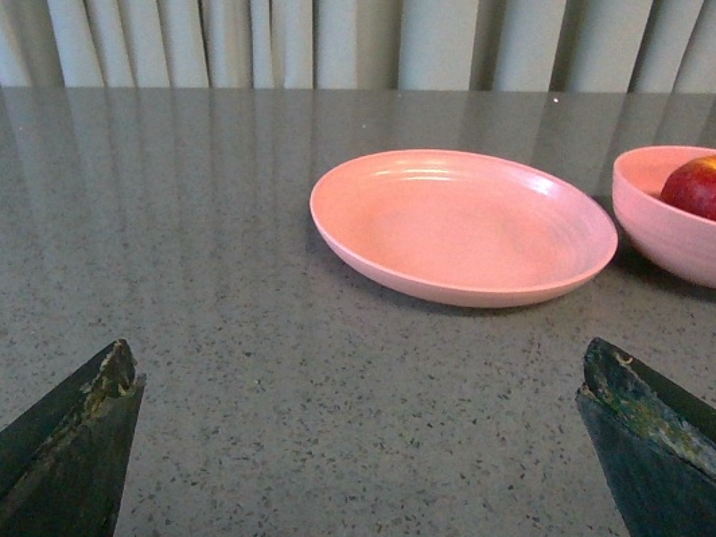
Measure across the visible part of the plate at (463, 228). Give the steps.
Real span ≈ 18.3 cm
Edge pixels: (310, 203), (614, 254)
Span in pixels = √((614 − 310)² + (254 − 203)²) = 308 px
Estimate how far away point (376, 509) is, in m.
0.199
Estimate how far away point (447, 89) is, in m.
0.715
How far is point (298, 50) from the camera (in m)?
0.696
